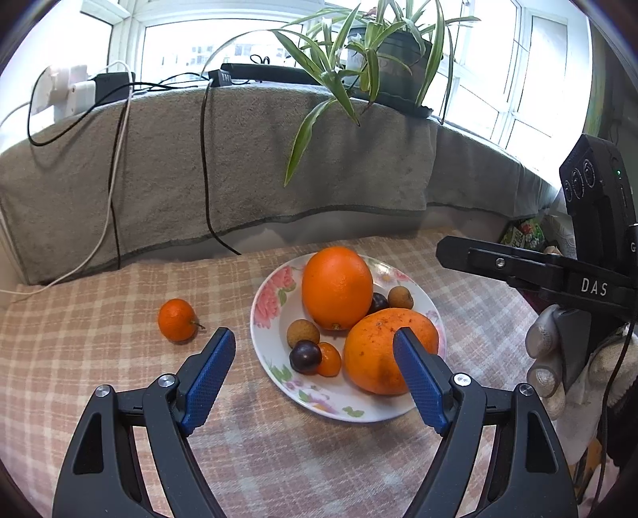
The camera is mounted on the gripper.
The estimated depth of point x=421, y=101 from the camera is 24 cm.
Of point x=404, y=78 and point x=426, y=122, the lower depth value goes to point x=404, y=78.
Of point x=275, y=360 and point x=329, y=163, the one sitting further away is point x=329, y=163.
